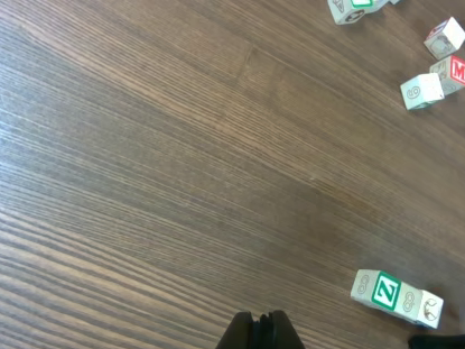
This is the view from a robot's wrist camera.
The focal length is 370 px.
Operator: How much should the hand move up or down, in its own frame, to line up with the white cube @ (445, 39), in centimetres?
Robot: Up: 5.8 centimetres.
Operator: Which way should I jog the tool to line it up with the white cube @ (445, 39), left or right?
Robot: Right.
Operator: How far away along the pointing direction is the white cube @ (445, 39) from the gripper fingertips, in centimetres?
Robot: 39.0 centimetres.
